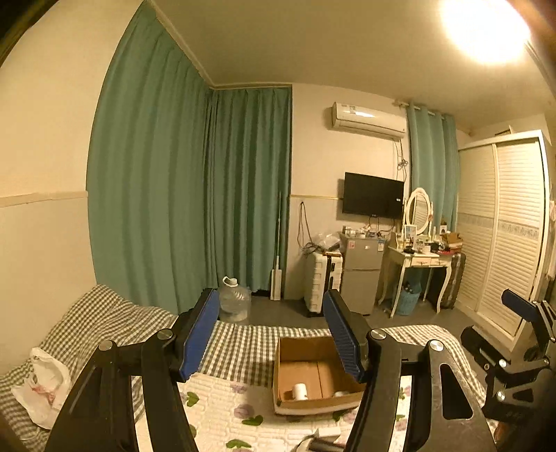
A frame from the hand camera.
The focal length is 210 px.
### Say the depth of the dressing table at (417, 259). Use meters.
Depth: 1.70 meters.

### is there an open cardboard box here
yes

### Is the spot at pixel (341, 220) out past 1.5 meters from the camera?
yes

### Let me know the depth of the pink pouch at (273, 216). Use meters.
I can't tell, because I don't see any pink pouch.

